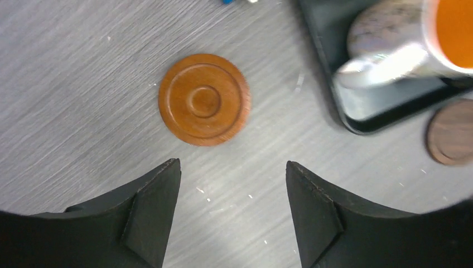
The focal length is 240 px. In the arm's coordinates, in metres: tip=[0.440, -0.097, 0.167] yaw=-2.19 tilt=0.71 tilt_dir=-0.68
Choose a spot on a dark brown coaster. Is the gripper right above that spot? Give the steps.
Dark brown coaster: at (204, 100)
Where the gripper would land: (228, 131)
Error right in the image: about -0.028 m
Error up in the image: about 0.036 m
Image right, in the arm's axes = (cos(yaw), sin(yaw)) = (cos(-2.19), sin(-2.19)) = (-0.580, -0.814)
Image up, in the arm's axes = (-sin(yaw), cos(yaw)) = (0.814, -0.580)
Move = error right * image right + error up * image up = -0.028 * (-0.580, -0.814) + 0.036 * (0.814, -0.580) = (0.046, 0.002) m
New position = tip + move = (0.440, -0.097) + (0.046, 0.002) = (0.486, -0.095) m
Length of the move = sqrt(0.046^2 + 0.002^2) = 0.046 m
Lined up (within 0.02 m)? 0.046 >= 0.02, so no
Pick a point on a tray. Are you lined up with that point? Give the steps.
Tray: at (373, 108)
Where the gripper would land: (228, 131)
Error right in the image: about 0.186 m
Error up in the image: about 0.025 m
Image right, in the arm's axes = (cos(yaw), sin(yaw)) = (cos(-2.19), sin(-2.19)) = (-0.580, -0.814)
Image up, in the arm's axes = (-sin(yaw), cos(yaw)) = (0.814, -0.580)
Move = error right * image right + error up * image up = 0.186 * (-0.580, -0.814) + 0.025 * (0.814, -0.580) = (-0.088, -0.166) m
New position = tip + move = (0.440, -0.097) + (-0.088, -0.166) = (0.352, -0.263) m
Length of the move = sqrt((-0.088)^2 + (-0.166)^2) = 0.188 m
Lined up (within 0.02 m)? 0.188 >= 0.02, so no
